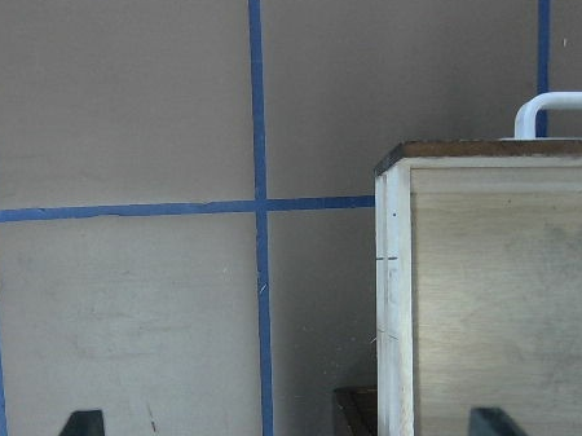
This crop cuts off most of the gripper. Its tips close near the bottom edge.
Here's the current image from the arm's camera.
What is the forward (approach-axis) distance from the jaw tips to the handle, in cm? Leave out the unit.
23.9
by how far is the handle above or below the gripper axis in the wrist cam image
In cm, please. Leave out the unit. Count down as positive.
-9.5
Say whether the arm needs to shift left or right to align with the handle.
right
